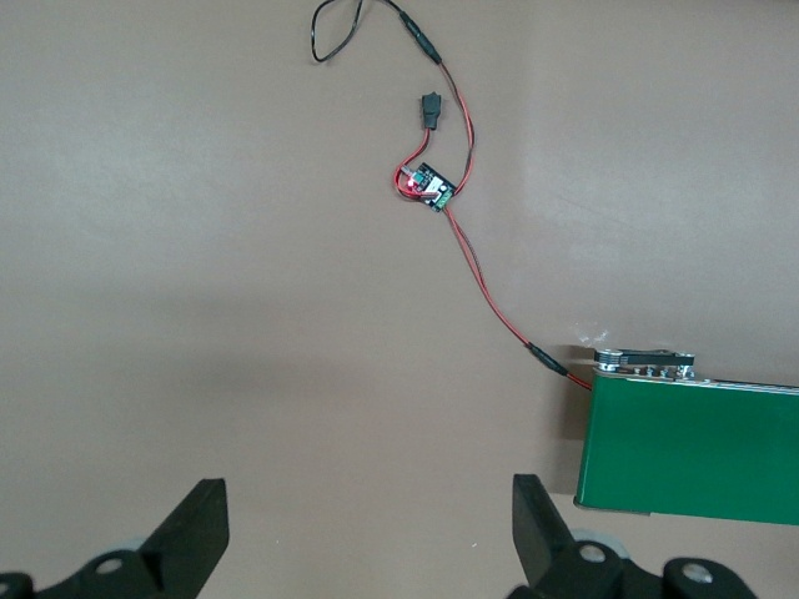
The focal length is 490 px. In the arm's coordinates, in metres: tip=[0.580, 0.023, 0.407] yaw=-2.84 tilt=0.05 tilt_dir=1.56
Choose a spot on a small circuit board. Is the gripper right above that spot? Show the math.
Small circuit board: at (428, 184)
Going straight down, the gripper lands at: (400, 309)
Offset right in the picture: about 0.035 m
Offset up in the picture: about 0.144 m
Picture right, in the arm's axes = (cos(yaw), sin(yaw)) = (cos(-2.84), sin(-2.84)) = (-0.955, -0.297)
Picture up, in the arm's axes = (-sin(yaw), cos(yaw)) = (0.297, -0.955)
Move = offset right * picture right + offset up * picture up = 0.035 * (-0.955, -0.297) + 0.144 * (0.297, -0.955) = (0.009, -0.148) m
Goal = tip + move = (0.580, 0.023) + (0.009, -0.148) = (0.589, -0.125) m
Distance to move = sqrt(0.009^2 + (-0.148)^2) = 0.148 m
Lined up (within 0.02 m)? 0.148 >= 0.02, so no
